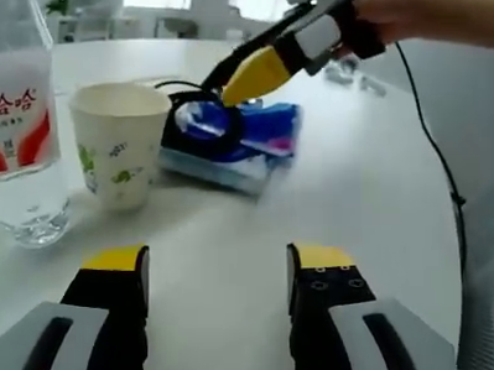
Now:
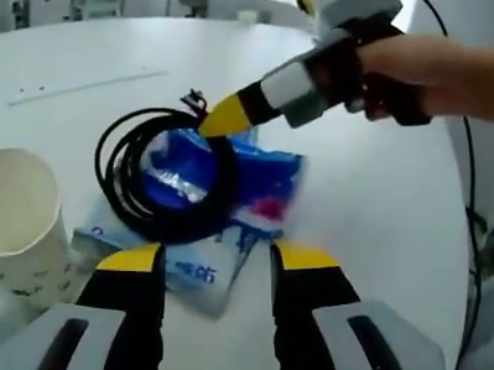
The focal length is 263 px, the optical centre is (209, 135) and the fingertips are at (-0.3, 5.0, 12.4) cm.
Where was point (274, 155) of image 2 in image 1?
[274, 107]
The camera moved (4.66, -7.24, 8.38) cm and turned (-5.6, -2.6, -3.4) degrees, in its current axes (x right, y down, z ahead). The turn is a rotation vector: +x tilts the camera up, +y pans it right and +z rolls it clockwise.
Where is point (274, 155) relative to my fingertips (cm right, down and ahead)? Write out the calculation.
Match in image 1: (274, 107)
Lens distortion: small
Corrected for the turn = (274, 107) rotated by (5.6, 2.6, 3.4) degrees = (290, 85)
Parallax in y = 85 - 155 = -70 px
Pixels from centre = 85 - 135 = -50 px
Depth = (focal length * move down - pixels from centre * move ahead) / parallax = (263 * (-7.24) - (-50) * 8.38) / (-70) = (-1904.12 - (-419)) / (-70) = -1485.12 / (-70) = 21.2 cm
Right of the camera = (x - centre x) * depth / focal length = (274 - 209) * 21.2 / 263 = 5.2 cm
Down from the camera = (y - centre y) * depth / focal length = (155 - 135) * 21.2 / 263 = 1.6 cm
Offset = (right, down, depth) - fingertips = (5.2, 1.6, 21.2) - (-0.3, 5.0, 12.4) = (5.5, -3.4, 8.8) cm
Between the fingers? no
